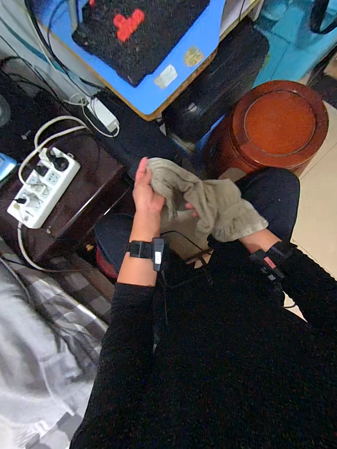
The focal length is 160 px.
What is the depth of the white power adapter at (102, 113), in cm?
52.4
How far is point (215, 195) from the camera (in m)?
0.349
